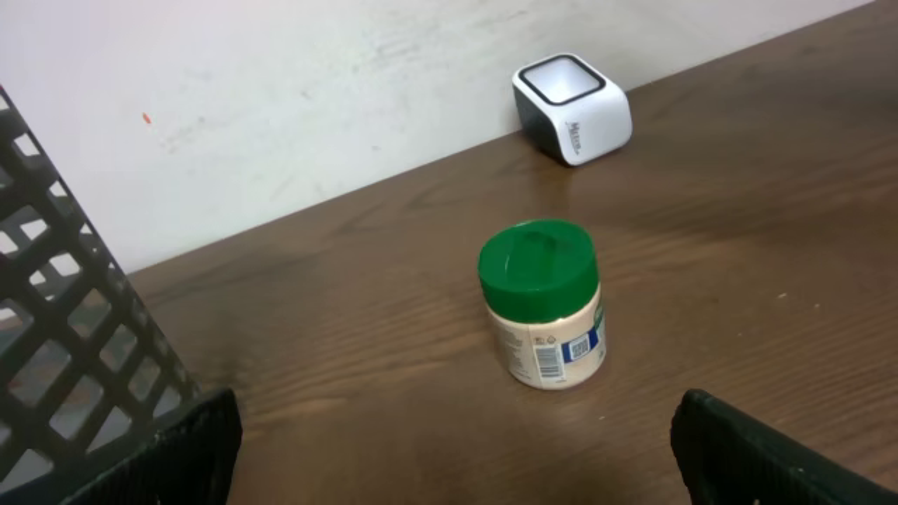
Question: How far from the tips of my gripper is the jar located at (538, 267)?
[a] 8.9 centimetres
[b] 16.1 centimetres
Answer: [b]

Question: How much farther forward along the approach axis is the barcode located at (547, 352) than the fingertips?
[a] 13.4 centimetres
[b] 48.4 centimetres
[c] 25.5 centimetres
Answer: [a]

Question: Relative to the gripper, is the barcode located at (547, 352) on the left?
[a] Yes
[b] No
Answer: [b]

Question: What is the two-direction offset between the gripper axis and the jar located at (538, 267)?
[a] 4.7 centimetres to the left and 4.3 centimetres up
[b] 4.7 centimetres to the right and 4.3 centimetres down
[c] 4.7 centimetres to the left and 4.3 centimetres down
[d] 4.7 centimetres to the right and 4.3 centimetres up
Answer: [b]

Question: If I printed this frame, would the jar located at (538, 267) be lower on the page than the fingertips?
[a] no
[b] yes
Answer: [a]

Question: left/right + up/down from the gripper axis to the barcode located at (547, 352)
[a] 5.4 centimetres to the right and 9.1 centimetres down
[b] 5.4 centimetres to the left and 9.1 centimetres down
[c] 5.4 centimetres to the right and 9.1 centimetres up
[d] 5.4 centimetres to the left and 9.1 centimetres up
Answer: [a]

